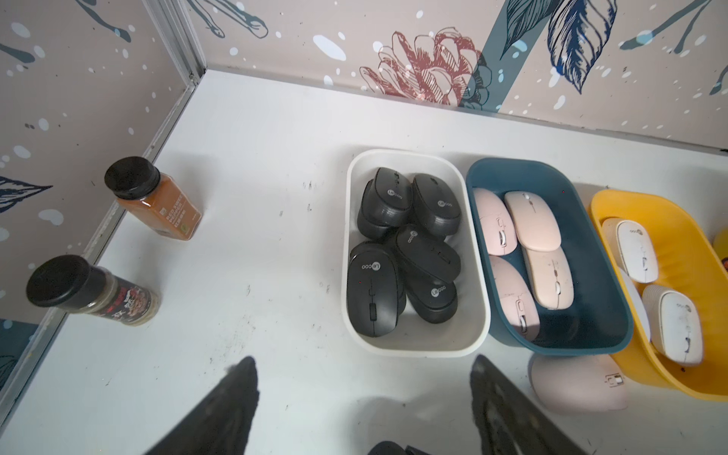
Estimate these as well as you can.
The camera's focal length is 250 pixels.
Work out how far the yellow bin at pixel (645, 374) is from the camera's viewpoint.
~0.289 m
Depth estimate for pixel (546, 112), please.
~0.552 m
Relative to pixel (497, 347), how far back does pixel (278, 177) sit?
~0.076 m
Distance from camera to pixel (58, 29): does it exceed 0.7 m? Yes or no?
No
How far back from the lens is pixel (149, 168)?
~0.261 m
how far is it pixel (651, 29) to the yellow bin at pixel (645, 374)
~0.503 m
